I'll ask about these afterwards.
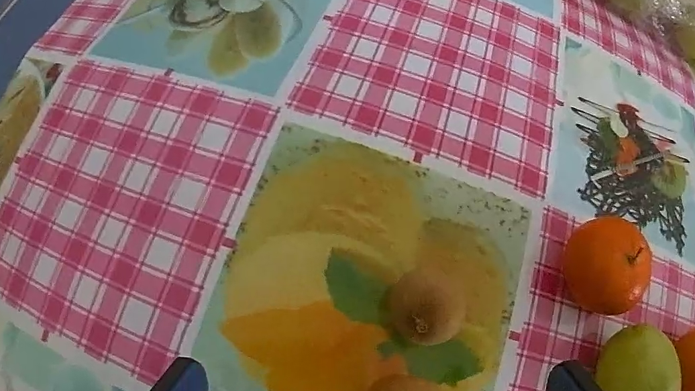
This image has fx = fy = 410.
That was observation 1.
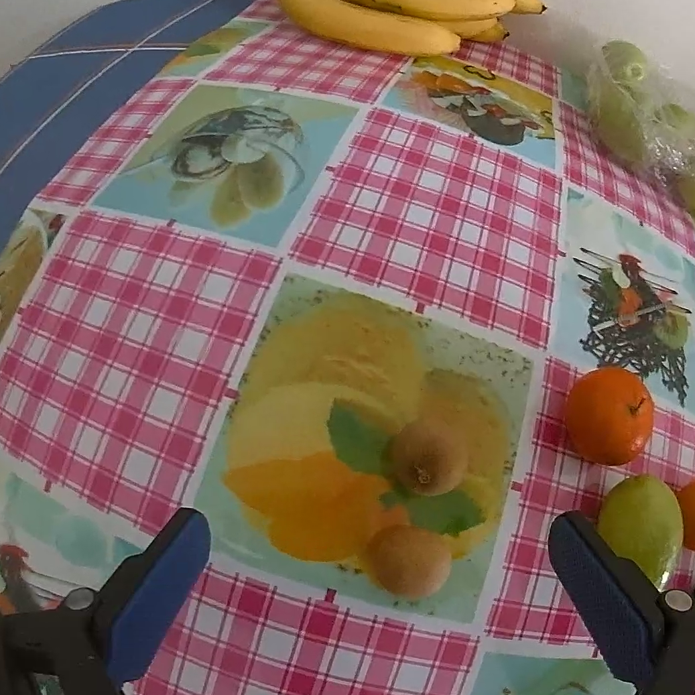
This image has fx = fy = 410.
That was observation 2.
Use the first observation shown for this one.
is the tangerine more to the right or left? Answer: right
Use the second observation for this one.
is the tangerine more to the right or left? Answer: right
